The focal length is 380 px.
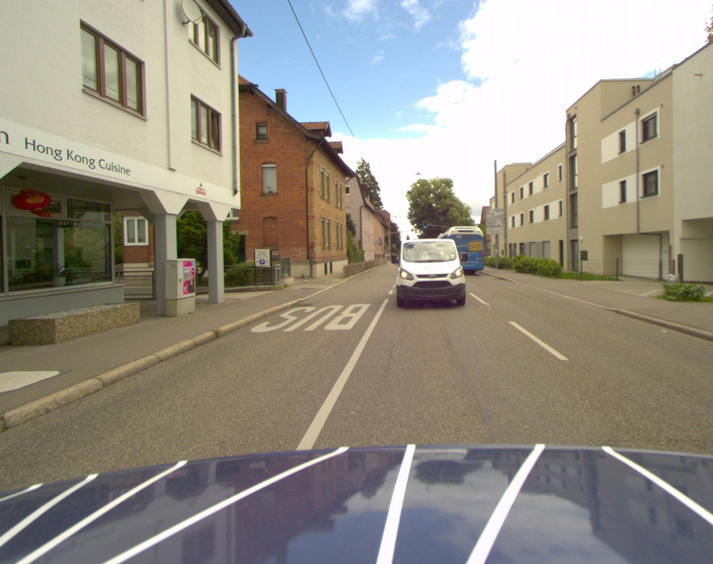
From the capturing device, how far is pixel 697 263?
14820 millimetres

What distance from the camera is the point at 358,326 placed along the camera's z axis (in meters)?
9.18

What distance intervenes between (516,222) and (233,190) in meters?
36.7

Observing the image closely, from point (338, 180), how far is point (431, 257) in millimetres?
18987

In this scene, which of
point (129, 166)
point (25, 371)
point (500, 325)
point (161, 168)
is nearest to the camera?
point (25, 371)

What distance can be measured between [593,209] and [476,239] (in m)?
8.30

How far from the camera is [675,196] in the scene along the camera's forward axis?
49.8 feet

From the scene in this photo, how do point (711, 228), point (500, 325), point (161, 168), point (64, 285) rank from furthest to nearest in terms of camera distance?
point (711, 228), point (64, 285), point (161, 168), point (500, 325)

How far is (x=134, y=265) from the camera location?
25779 millimetres

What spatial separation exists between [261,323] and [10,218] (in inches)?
225

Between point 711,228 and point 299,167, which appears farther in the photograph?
point 299,167

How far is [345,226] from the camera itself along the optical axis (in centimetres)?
3363

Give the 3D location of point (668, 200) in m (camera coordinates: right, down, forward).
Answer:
(14.66, -3.78, 15.64)

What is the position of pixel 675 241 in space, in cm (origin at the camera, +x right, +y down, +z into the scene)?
(1462, -182, 1534)

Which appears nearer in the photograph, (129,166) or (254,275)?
(129,166)

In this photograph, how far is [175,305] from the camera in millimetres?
10053

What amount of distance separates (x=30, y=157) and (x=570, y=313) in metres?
11.7

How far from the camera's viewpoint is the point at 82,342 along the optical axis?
8019 millimetres

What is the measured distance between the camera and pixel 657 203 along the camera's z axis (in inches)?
648

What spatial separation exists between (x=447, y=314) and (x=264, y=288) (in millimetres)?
9890

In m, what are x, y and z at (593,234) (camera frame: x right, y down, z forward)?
(15.91, -3.13, 23.17)

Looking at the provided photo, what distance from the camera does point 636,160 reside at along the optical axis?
17978 millimetres

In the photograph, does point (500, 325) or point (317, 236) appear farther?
point (317, 236)
